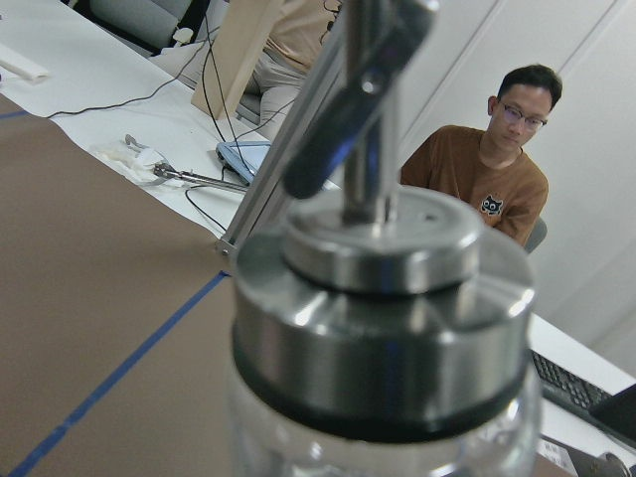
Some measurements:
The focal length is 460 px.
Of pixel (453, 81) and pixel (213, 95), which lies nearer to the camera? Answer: pixel (213, 95)
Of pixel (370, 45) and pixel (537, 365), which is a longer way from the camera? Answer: pixel (537, 365)
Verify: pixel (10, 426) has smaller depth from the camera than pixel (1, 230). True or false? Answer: true
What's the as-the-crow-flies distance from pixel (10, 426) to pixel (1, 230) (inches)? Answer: approx. 9.5in
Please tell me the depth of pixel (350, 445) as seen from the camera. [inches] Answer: approx. 7.2in
